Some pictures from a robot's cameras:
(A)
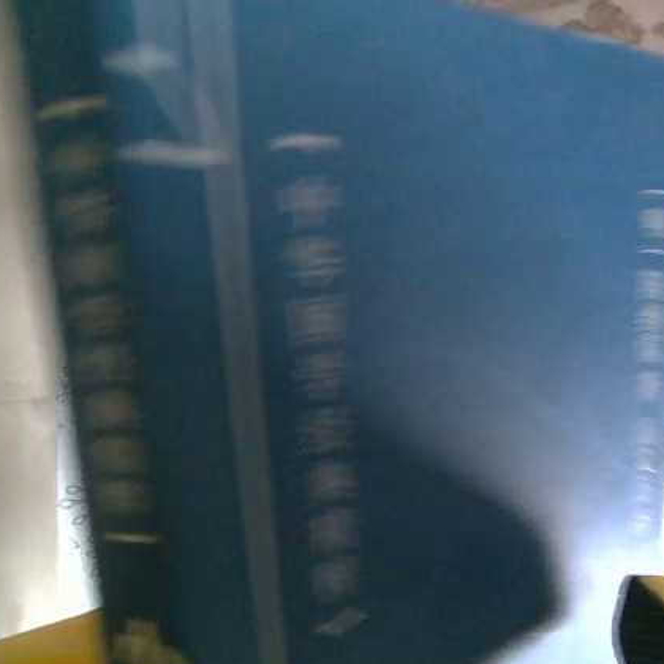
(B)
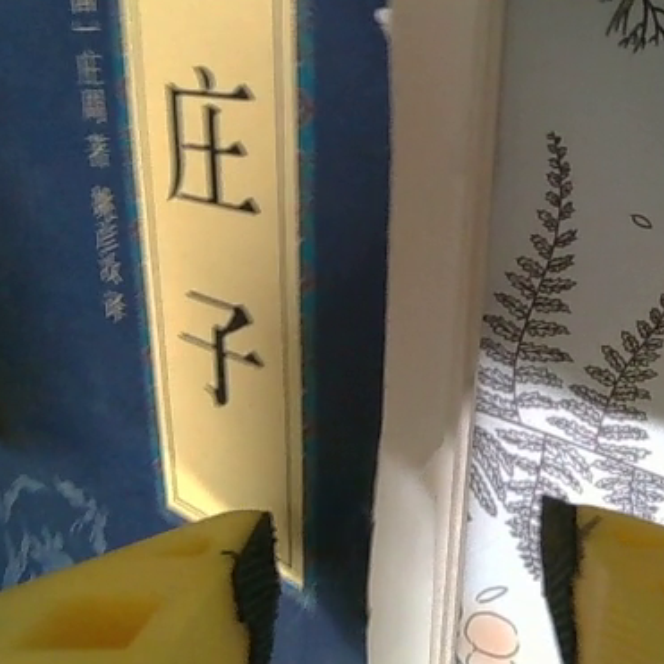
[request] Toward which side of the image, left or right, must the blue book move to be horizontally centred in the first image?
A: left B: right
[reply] A
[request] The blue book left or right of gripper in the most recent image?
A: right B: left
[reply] B
